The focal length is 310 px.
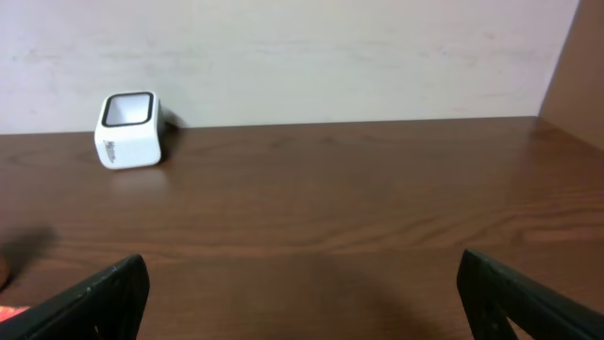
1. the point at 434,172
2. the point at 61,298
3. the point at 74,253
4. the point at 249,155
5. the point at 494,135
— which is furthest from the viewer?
the point at 494,135

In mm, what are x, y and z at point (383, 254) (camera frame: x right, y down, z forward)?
(86, 88, 312)

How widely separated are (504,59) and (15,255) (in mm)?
792

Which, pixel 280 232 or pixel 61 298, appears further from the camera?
pixel 280 232

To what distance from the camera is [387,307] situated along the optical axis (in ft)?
0.854

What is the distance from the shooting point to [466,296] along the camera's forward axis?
3.62 inches

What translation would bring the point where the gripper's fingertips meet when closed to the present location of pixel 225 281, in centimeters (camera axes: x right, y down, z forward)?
(-6.9, 7.1, 19.2)

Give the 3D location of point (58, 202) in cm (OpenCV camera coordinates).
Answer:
(-31.6, 4.4, 39.8)

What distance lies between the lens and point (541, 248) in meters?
0.316

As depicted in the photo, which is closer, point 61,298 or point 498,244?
point 61,298

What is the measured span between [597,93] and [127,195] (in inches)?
29.97

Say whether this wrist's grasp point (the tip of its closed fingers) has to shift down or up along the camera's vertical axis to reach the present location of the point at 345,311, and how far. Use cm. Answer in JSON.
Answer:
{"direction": "down", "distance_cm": 8.6}

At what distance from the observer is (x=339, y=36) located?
1.765 ft

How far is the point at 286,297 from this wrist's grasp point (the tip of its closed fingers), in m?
0.194

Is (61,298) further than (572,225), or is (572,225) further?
(572,225)

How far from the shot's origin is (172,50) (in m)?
0.534

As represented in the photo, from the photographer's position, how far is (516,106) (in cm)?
62.3

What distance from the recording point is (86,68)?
540 mm

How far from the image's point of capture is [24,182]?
1.451ft

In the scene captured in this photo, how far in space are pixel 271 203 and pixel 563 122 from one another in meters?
0.584

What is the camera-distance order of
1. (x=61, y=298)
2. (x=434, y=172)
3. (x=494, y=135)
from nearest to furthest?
(x=61, y=298) → (x=434, y=172) → (x=494, y=135)

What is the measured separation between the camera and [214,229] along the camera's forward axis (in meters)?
0.350

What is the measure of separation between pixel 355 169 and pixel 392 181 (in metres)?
0.058

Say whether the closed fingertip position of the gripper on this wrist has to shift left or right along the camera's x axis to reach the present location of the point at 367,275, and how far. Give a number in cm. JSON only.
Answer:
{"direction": "right", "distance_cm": 6.5}

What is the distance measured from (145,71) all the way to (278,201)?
366mm

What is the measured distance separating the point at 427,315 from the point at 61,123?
69.0cm

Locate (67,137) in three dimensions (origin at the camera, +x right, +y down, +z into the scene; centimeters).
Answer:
(-43.7, -5.9, 57.2)
